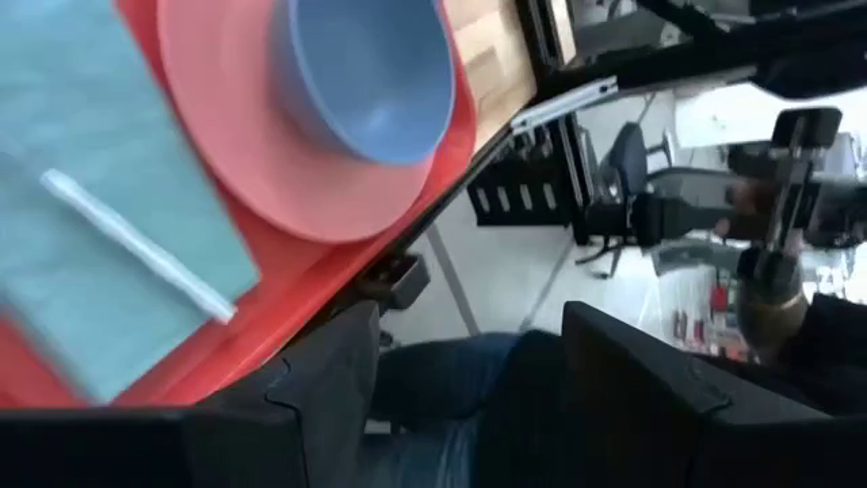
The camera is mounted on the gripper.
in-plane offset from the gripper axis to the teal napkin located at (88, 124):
Left by 192 millimetres, then up by 39 millimetres
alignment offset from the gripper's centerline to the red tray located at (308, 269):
Left by 111 millimetres, then down by 77 millimetres
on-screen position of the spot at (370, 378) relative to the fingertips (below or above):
Below
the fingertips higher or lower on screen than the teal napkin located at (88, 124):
Lower
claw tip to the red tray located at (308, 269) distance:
255 millimetres
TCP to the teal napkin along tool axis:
137 millimetres
